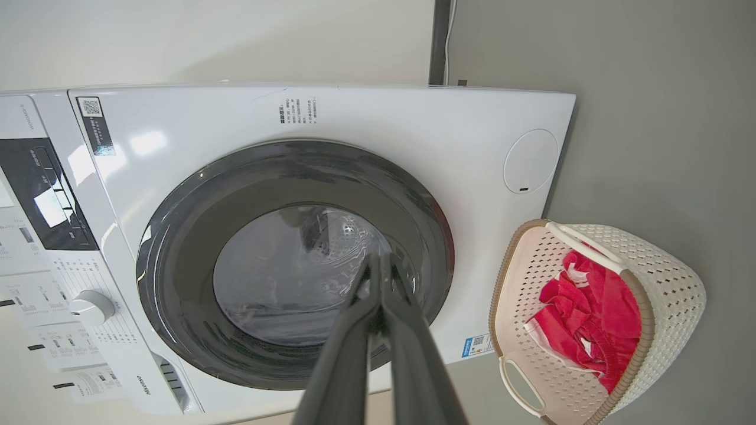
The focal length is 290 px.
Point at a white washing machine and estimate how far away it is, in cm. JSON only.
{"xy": [211, 198], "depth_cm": 35.8}
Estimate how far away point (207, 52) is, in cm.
67.7
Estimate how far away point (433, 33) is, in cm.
76.6
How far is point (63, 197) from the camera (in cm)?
36.0
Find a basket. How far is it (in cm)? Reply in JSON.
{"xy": [665, 285], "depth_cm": 29.9}
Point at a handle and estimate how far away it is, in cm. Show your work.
Position in the image: (605, 257)
Endpoints: (547, 222), (624, 269)
Size in pixels = √((624 - 547)² + (269 - 222)²) = 90 px
Physical size ≈ 10.2 cm
Depth = focal length · physical size / size in pixels = 290 · 10.2 / 90 = 32.9 cm
